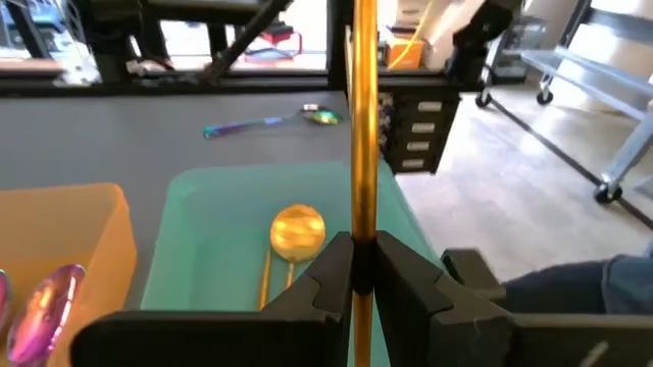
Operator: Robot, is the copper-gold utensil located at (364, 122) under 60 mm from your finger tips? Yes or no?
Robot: yes
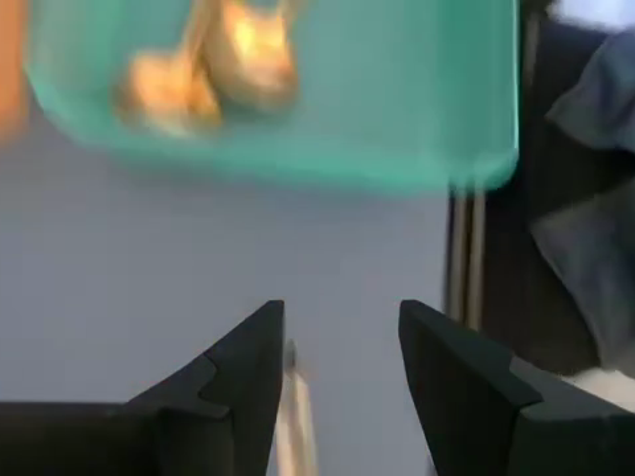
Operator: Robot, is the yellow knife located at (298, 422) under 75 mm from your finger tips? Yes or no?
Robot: no
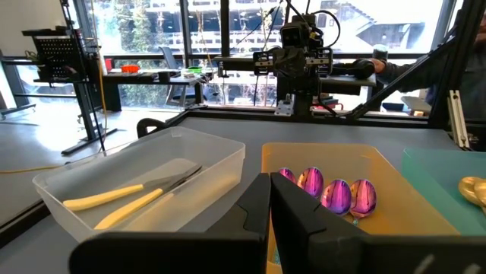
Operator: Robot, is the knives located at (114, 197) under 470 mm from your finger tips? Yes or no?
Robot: yes
